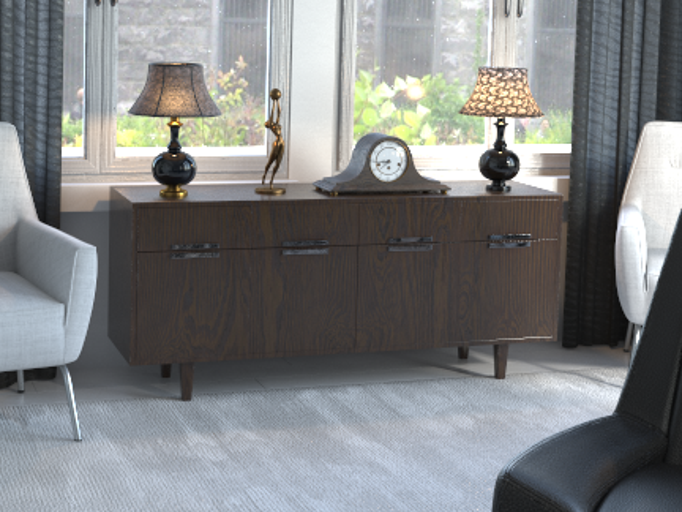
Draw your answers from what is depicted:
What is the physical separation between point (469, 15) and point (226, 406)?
164 cm

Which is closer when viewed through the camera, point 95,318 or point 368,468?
point 368,468

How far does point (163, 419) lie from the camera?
4.05 meters

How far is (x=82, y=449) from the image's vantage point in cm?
376

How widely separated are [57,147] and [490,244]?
1.38 metres

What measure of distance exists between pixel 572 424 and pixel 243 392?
100cm

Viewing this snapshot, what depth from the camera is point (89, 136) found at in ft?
14.6

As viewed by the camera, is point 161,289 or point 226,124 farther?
point 226,124

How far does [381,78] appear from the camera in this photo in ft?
15.7

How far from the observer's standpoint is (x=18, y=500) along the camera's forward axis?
11.1ft

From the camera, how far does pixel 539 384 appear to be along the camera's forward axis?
14.9 ft

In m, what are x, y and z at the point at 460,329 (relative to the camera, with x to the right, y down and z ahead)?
(0.38, 0.23, 4.47)

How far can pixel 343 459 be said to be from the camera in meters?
3.75

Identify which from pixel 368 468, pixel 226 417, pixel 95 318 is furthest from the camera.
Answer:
pixel 95 318

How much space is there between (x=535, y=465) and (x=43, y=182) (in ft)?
7.81

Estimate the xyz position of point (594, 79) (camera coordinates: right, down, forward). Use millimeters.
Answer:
(892, -620, 4889)

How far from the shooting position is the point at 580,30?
15.8ft

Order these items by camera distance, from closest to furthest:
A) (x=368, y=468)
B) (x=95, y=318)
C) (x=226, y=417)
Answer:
(x=368, y=468) → (x=226, y=417) → (x=95, y=318)

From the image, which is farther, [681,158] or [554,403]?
[681,158]

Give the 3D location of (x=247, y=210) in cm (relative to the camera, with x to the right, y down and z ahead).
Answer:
(-28, -14, 416)

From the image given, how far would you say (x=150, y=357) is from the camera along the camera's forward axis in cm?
414

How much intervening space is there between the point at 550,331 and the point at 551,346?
1.64 ft

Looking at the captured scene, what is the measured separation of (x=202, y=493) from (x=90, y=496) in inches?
10.5
